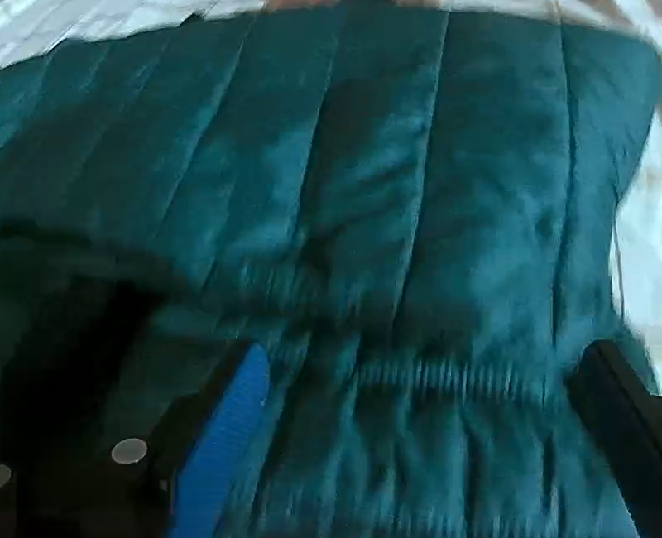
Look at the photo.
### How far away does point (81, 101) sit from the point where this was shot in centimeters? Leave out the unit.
23.5

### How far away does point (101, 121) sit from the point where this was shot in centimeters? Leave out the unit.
22.0

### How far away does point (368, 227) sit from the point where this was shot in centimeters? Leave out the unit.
17.1

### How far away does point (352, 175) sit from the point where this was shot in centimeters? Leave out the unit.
18.0

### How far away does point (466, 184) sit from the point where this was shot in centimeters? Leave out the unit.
16.8

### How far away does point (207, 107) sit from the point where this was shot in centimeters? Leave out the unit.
21.2

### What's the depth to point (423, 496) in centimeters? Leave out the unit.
14.6

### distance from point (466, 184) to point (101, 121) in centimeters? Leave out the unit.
17.1

